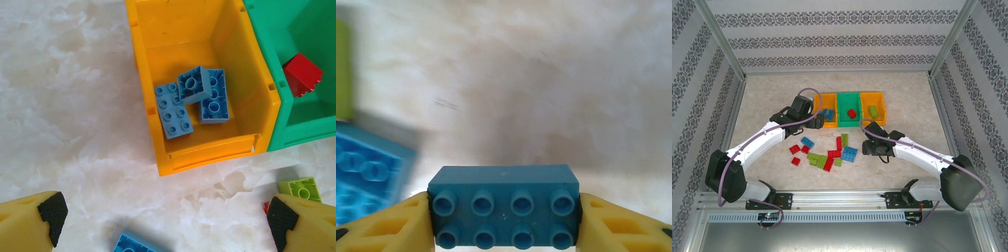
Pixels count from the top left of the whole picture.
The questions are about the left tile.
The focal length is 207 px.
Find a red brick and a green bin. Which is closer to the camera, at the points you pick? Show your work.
Red brick: pixel (302, 73), depth ≈ 24.5 cm
Green bin: pixel (294, 131), depth ≈ 21.7 cm
Depths: 21.7 < 24.5
Answer: green bin
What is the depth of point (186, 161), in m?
0.211
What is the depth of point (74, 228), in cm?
22.2
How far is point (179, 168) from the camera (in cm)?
21.2
